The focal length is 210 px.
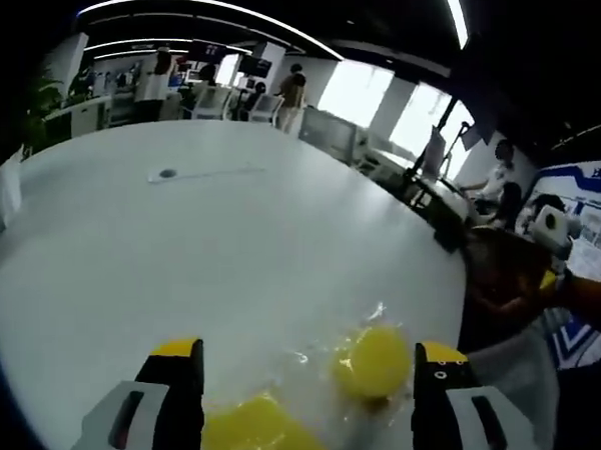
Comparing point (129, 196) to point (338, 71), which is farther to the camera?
point (338, 71)

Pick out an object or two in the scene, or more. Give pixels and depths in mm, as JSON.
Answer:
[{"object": "tabletop", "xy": [178, 254], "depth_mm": 227}]

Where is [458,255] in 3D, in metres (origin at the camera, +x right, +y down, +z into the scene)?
(0.527, 0.090, 0.562)

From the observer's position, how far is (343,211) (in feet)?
1.555

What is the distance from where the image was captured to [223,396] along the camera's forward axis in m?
0.123

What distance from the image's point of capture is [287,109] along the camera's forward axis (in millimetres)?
3155

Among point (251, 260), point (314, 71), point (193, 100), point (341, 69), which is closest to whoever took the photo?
point (251, 260)

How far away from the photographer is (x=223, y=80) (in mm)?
5234

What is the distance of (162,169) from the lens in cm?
37.4

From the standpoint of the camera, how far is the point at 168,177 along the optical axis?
354 millimetres

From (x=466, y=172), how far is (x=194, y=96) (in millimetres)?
4688

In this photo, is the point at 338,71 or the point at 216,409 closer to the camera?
the point at 216,409

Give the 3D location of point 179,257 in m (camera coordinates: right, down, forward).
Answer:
(-0.146, 0.036, 0.224)

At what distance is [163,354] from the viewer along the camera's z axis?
75 mm

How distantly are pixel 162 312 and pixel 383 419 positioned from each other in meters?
0.248

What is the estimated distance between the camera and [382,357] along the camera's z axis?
0.157 metres

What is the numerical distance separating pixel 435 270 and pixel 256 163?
1.705 feet

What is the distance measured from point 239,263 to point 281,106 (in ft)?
11.726
